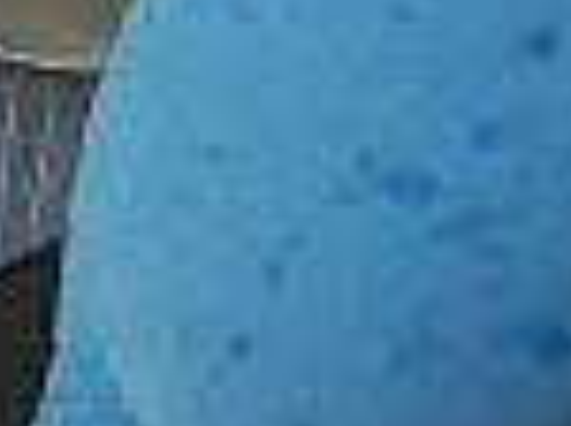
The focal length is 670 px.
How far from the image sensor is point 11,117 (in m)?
0.717

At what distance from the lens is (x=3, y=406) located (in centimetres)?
45.4

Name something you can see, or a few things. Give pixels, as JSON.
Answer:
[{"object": "bright blue sponge", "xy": [445, 201]}]

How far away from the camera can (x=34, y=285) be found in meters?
0.449

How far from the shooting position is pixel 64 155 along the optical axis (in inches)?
27.59
